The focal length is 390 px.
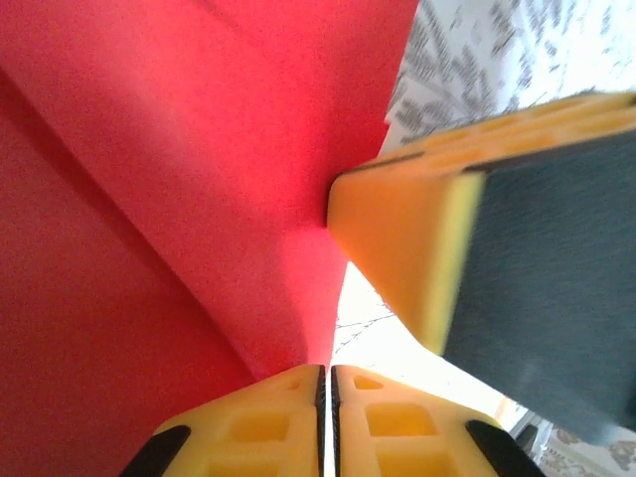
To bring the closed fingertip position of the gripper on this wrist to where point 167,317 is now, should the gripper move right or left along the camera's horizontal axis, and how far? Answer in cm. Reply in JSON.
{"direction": "left", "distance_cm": 3.0}

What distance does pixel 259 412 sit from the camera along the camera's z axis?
70 mm

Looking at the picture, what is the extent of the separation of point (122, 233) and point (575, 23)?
216 mm

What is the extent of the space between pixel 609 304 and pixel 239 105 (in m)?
0.069

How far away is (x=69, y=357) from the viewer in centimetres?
6.1

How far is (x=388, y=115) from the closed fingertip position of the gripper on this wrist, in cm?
6.9

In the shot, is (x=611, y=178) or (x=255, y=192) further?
(x=255, y=192)

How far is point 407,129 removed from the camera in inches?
4.28

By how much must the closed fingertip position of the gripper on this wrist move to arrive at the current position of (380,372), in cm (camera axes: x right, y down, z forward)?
(1.9, 1.4, 4.5)

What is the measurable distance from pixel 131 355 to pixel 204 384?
19mm

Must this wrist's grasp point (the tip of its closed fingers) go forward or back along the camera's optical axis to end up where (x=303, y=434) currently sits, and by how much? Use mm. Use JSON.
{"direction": "back", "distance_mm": 33}

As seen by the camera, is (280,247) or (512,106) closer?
(280,247)

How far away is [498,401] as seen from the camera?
0.293 m

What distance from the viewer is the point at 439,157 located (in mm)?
74

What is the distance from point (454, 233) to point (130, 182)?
2.03 inches

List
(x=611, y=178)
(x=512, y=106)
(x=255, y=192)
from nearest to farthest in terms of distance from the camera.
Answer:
(x=611, y=178) < (x=255, y=192) < (x=512, y=106)

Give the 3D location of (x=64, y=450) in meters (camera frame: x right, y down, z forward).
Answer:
(-0.044, 0.036, 0.065)

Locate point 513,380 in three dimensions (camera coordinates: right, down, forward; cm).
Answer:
(3.4, 2.5, 6.9)

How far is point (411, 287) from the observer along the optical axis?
71 millimetres

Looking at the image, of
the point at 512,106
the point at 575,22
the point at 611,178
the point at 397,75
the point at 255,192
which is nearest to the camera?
the point at 611,178

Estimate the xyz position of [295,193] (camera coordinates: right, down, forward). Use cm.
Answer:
(-0.6, -1.0, 8.5)

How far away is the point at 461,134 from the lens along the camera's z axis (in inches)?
3.53

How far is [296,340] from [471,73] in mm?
100

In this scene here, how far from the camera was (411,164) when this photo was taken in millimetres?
76

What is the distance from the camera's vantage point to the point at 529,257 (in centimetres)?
6.0

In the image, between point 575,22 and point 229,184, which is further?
point 575,22
